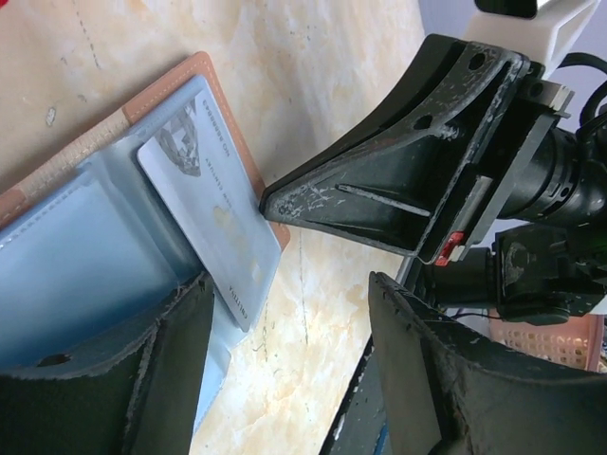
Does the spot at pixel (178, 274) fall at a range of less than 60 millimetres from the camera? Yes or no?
No
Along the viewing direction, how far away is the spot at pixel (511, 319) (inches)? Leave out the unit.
15.0
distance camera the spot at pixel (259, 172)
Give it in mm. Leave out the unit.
206
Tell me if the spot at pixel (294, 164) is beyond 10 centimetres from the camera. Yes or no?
Yes
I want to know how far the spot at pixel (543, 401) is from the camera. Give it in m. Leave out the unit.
0.047
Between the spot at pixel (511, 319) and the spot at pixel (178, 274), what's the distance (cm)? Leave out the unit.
34.1
